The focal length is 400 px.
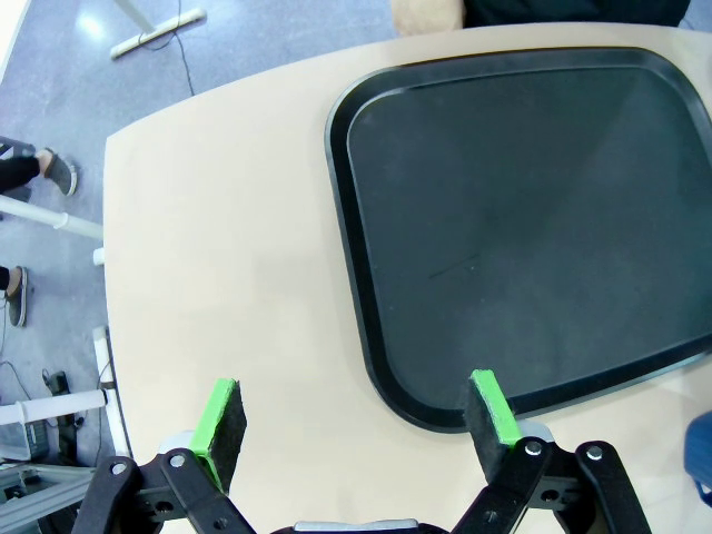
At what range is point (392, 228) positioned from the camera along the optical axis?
27.3 cm

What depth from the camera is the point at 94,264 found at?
1.283 meters

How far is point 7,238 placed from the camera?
54.80 inches

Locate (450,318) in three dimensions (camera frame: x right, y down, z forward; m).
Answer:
(0.063, 0.030, 0.261)

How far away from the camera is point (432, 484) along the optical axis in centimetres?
25.1

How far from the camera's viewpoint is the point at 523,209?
26.3 cm

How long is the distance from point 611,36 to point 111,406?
1.570 m

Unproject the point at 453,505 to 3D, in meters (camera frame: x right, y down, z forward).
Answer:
(0.069, 0.164, 0.247)

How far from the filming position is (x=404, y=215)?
0.897 ft

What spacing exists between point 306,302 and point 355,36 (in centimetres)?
129.5

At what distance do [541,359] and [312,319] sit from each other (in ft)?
0.526

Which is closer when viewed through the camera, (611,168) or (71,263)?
(611,168)

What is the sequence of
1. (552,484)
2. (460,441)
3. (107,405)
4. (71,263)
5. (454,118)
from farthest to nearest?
(71,263) > (107,405) > (454,118) > (460,441) > (552,484)

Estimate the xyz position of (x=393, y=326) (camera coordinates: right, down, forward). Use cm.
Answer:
(2.5, 3.5, 26.5)

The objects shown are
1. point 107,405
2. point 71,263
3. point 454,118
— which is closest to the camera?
point 454,118

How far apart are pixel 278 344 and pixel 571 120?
0.278 meters

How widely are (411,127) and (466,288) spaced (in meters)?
0.123

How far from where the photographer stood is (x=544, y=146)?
0.874 ft

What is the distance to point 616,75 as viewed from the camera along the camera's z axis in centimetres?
26.5

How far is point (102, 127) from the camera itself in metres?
1.380

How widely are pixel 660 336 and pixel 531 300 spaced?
113mm

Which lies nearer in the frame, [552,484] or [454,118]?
[552,484]
